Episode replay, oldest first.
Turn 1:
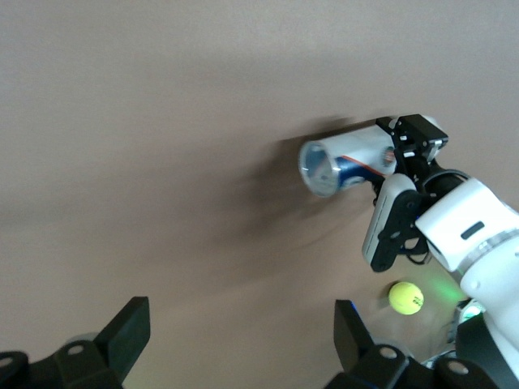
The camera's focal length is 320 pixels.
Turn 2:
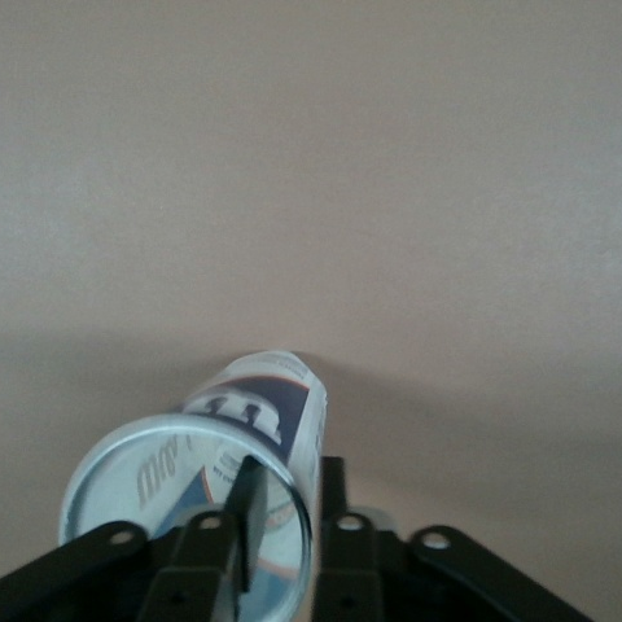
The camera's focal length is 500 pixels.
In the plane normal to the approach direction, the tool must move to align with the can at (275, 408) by 0.3 inches to the left and 0.9 inches up.
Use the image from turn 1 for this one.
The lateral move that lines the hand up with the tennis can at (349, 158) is 4.6 inches to the right.
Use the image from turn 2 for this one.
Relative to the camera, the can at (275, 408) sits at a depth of 7.8 inches.
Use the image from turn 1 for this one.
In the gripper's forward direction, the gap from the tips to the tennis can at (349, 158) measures 8.9 inches.
